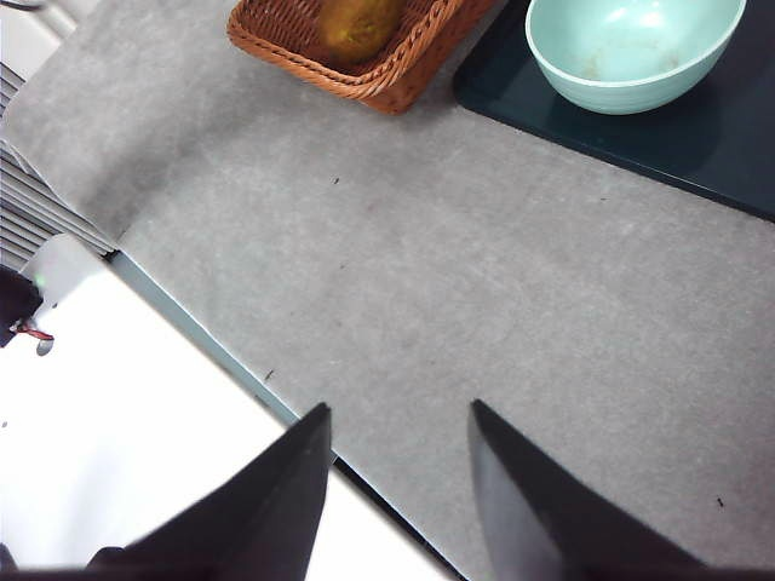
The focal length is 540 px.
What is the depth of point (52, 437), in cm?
42.3
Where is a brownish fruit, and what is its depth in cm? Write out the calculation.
Pixel: (354, 27)
Edge pixels: (317, 35), (394, 35)
Size in pixels = 394 - 317 = 77 px
Physical size ≈ 6.1 cm
Distance = focal length * physical size / size in pixels = 540 * 6.1 / 77 = 42.8 cm
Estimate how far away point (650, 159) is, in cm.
33.8
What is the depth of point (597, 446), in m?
0.29
